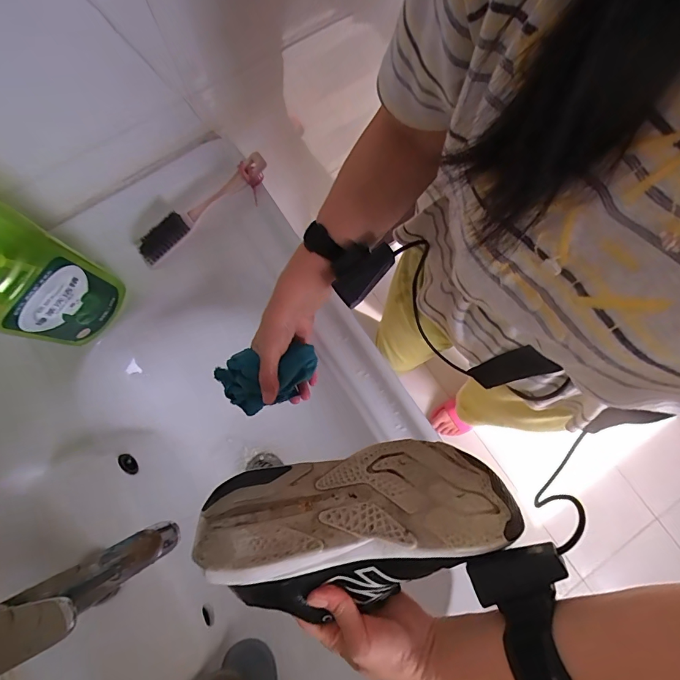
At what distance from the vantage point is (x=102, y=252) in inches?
20.89

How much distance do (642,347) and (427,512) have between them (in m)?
0.196

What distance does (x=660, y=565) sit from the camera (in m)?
1.233

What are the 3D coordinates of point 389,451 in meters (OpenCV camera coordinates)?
(0.045, 0.101, 0.365)

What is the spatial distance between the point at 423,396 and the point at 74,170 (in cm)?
116.8

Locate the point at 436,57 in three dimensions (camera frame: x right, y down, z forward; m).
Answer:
(0.061, -0.179, 0.254)

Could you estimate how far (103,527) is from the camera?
0.515m

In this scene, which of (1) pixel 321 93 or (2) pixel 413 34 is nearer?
(2) pixel 413 34

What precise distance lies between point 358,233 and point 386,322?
0.322 metres

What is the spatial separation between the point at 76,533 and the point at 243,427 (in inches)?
9.80

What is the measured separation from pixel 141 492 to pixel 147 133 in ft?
1.568

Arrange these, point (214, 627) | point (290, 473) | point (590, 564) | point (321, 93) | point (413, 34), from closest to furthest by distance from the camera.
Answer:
point (413, 34)
point (290, 473)
point (214, 627)
point (321, 93)
point (590, 564)

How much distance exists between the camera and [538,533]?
1.281 meters

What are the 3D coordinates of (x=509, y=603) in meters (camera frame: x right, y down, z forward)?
(0.127, 0.198, 0.302)

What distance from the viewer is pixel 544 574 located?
0.301 metres

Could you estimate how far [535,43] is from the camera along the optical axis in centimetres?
18.2

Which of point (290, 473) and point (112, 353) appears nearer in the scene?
point (290, 473)

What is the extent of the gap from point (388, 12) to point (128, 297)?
1.856 feet

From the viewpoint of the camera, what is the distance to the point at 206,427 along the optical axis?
628 millimetres

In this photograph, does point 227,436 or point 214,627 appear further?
point 227,436

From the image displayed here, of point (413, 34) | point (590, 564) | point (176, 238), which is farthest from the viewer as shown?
point (590, 564)

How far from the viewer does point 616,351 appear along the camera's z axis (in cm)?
20.8

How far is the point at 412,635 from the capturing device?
32.7 cm
